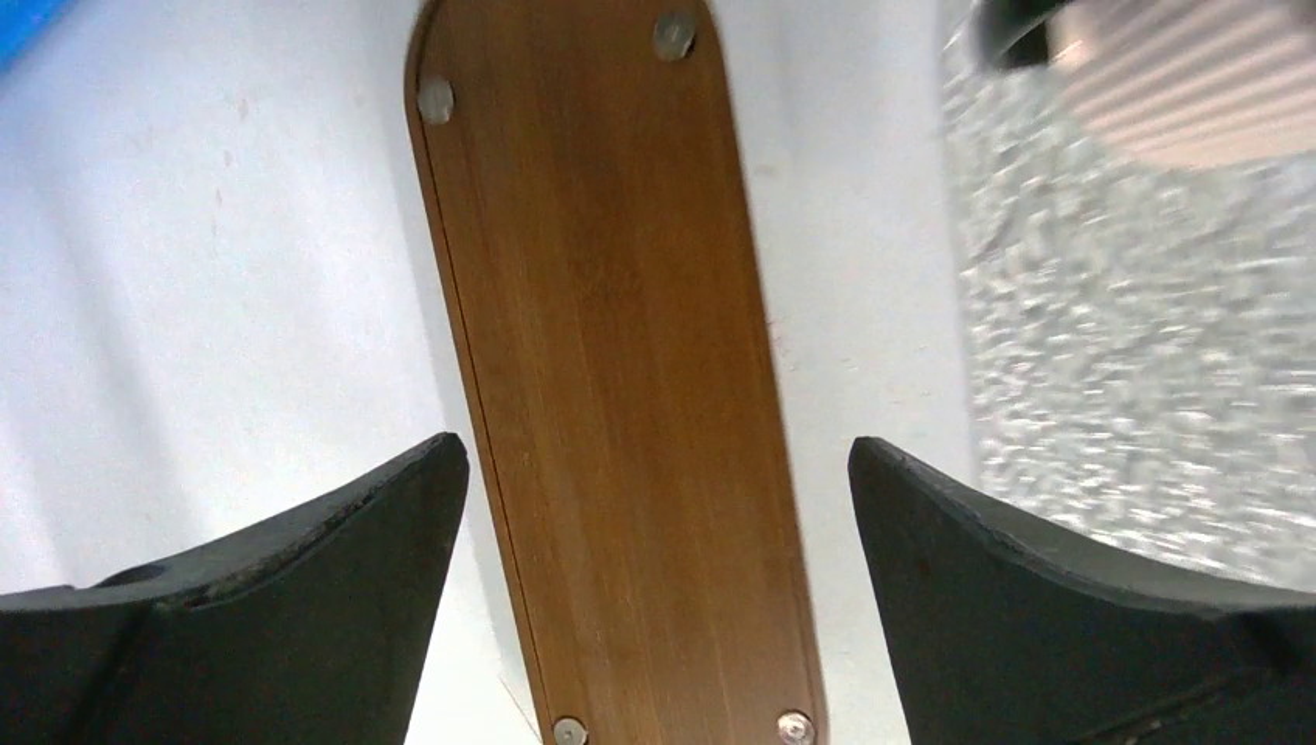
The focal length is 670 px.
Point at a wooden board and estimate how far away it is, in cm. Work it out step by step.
Pixel: (582, 162)
Opposite edges: (467, 395), (767, 345)
Span in the image = √((767 - 467)² + (395 - 345)²) = 304 px
Physical span ≈ 9.9 cm
Depth = focal length · physical span / span in the image = 670 · 9.9 / 304 = 21.8 cm
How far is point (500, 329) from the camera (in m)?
0.216
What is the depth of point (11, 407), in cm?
28.2
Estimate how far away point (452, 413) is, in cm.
25.1
